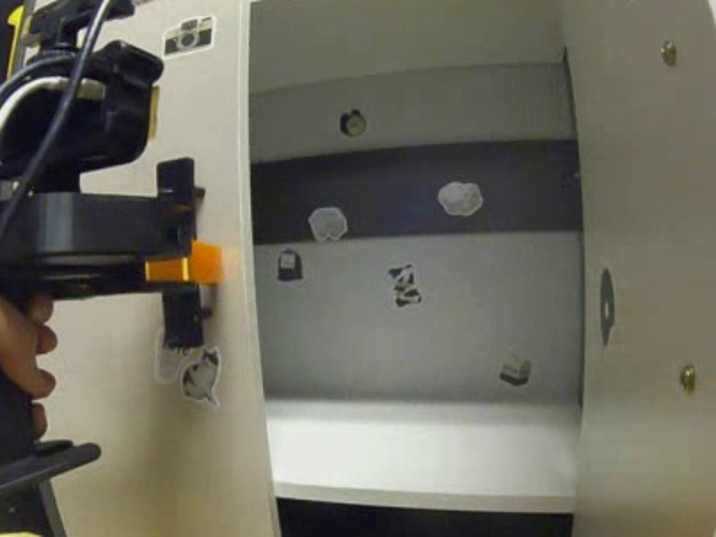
pixel x=692, y=226 depth value:
0.133 m
range to pixel x=322, y=271:
0.691 m
pixel x=127, y=388 depth estimate:
0.410 m
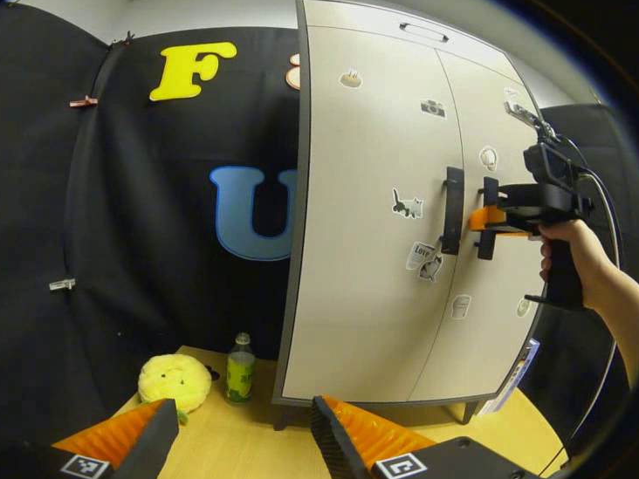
the yellow plush toy at pixel x=174, y=381 depth value:
0.459 m
range to pixel x=264, y=99:
0.781 m
the small green-labelled bottle at pixel x=241, y=369 depth estimate:
0.533 m
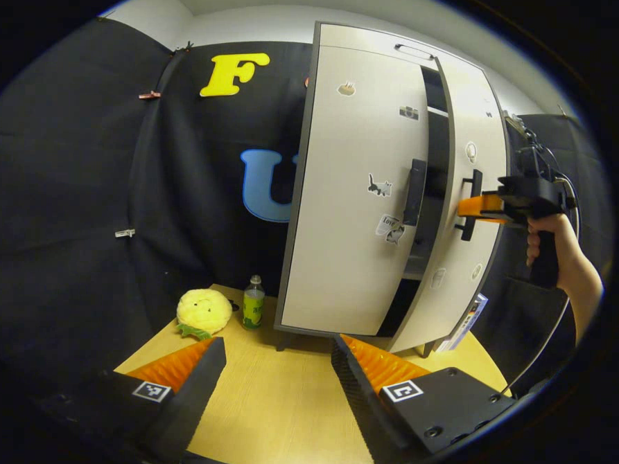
pixel x=232, y=323 depth value:
0.661 m
range to pixel x=366, y=91:
0.381 m
pixel x=381, y=196 depth estimate:
0.434 m
